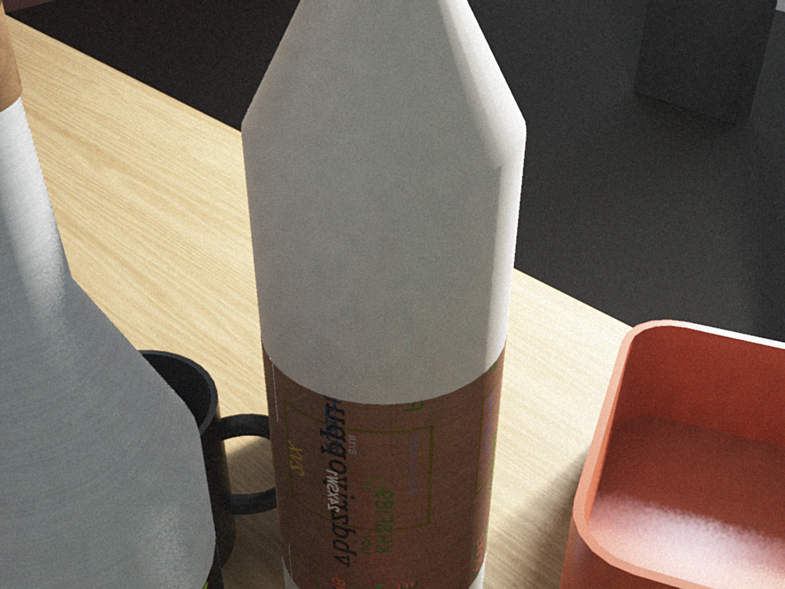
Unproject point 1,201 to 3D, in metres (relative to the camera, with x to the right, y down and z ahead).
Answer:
(-0.075, -0.018, 0.180)

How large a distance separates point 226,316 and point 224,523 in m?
0.194

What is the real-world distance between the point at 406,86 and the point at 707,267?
184.4 centimetres

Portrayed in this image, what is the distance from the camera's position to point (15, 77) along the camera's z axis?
177 millimetres

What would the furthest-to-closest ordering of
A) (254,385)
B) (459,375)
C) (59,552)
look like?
(254,385), (459,375), (59,552)

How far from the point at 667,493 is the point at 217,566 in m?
0.283

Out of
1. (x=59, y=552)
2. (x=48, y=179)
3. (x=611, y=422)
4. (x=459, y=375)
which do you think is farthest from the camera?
(x=48, y=179)

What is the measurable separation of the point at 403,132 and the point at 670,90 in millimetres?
2556

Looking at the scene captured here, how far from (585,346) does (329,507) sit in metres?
0.281

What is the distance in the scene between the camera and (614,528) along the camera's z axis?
0.453m

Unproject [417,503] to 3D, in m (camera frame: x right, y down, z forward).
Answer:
(0.009, 0.074, 0.329)

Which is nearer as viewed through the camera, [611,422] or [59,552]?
[59,552]

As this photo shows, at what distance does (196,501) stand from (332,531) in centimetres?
11.4

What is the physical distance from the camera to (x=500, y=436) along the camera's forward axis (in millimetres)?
508

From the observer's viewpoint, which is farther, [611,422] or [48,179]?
[48,179]

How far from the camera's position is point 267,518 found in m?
0.461

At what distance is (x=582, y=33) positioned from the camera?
3.112 metres

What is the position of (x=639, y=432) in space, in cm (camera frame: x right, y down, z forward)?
(13.4, 7.5, 50.7)

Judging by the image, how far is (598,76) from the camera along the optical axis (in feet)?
9.236

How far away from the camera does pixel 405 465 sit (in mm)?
316

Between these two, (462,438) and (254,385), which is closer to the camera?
(462,438)

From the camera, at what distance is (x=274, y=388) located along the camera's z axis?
0.324 meters

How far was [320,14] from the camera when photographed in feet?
0.836
